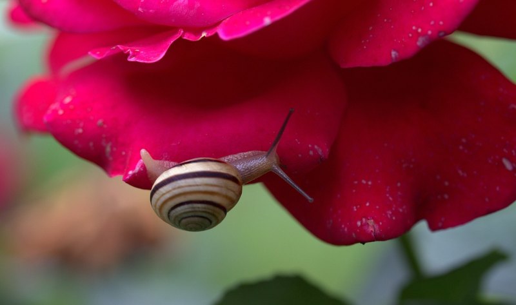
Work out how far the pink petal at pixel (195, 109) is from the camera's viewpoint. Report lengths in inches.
around 7.6 inches
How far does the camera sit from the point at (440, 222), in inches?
around 7.4 inches
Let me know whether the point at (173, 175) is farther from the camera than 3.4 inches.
yep
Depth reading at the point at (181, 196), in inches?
around 7.1 inches
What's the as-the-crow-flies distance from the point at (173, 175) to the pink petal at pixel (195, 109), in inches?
around 0.8 inches
